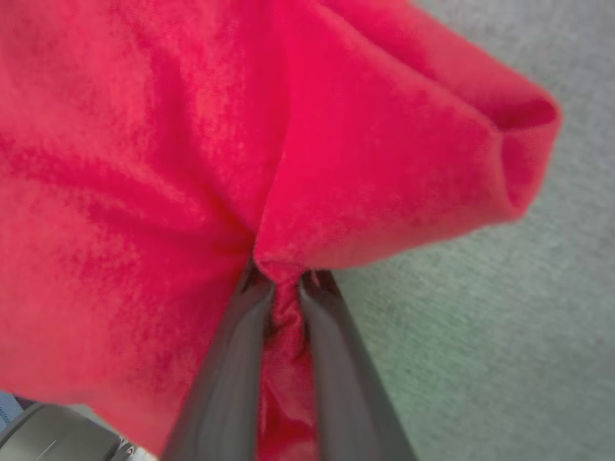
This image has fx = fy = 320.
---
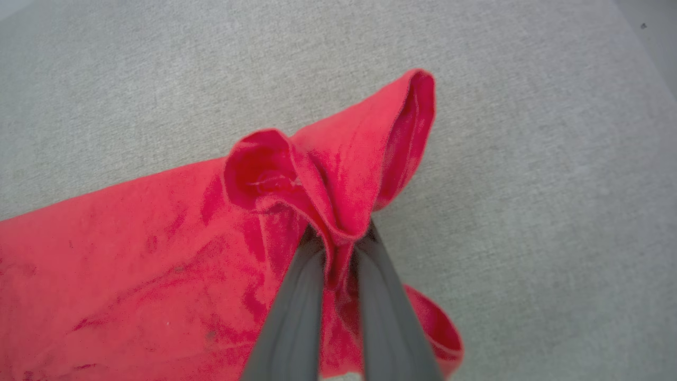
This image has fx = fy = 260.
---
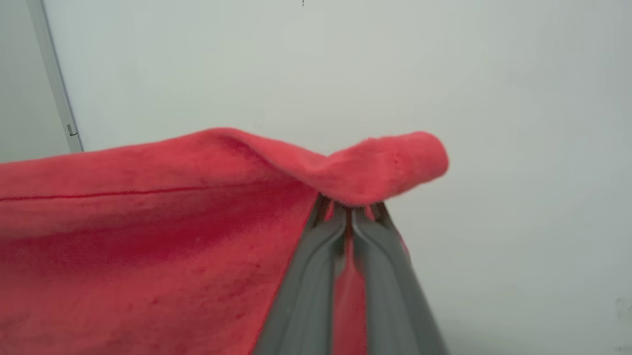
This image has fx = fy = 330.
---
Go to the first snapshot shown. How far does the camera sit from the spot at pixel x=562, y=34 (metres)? 0.076 metres.
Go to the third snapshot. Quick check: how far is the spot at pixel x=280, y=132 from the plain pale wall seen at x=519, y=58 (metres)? 0.421 metres.
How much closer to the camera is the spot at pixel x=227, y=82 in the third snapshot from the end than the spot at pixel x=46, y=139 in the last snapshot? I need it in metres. 0.878 metres.
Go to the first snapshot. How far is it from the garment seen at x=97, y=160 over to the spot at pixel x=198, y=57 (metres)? 0.044 metres.
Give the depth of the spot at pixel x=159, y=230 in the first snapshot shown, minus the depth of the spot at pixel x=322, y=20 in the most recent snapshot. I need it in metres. -0.428 metres.
